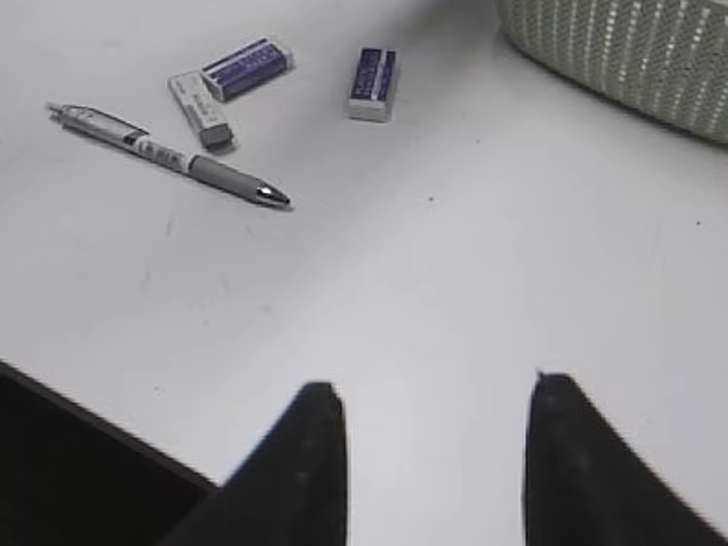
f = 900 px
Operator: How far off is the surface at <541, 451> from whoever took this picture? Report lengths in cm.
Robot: 10.5cm
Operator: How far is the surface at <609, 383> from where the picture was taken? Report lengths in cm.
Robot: 37.5cm
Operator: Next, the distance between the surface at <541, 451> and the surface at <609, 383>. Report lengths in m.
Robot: 0.284m
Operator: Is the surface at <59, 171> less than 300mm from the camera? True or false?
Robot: false
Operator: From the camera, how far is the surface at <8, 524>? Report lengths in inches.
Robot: 44.9in
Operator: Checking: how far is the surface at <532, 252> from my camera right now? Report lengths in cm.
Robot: 42.0cm
